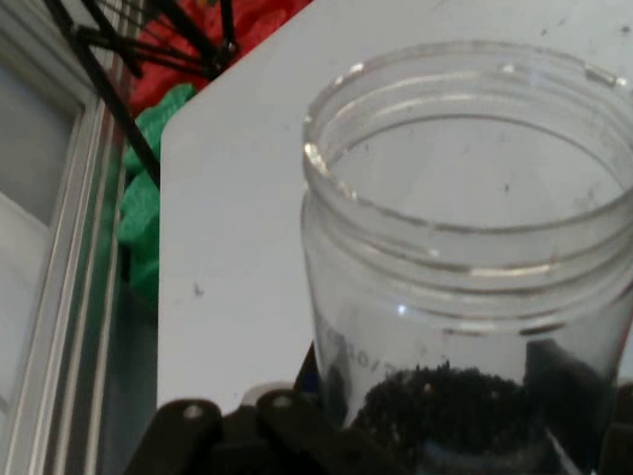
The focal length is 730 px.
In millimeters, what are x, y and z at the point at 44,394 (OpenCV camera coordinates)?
(-225, 130, 602)

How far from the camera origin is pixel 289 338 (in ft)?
1.414

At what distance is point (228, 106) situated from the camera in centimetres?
68.1

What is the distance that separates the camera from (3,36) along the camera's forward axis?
953 mm

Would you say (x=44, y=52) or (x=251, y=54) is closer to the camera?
(x=251, y=54)

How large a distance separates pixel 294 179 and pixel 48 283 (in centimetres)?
33.1

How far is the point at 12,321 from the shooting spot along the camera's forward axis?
2.332 ft

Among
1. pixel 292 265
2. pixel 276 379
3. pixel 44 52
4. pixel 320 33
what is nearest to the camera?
pixel 276 379

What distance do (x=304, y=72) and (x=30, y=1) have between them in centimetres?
54.2

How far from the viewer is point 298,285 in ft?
1.492

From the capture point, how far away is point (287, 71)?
648 millimetres

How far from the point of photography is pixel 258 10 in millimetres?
928

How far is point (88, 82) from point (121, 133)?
0.109m

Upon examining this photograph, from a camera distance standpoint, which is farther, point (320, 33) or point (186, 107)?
point (186, 107)

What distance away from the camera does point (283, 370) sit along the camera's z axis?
41.7 centimetres

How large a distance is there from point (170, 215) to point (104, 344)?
153mm

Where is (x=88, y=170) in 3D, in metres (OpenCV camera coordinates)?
(-0.269, -0.079, 0.858)
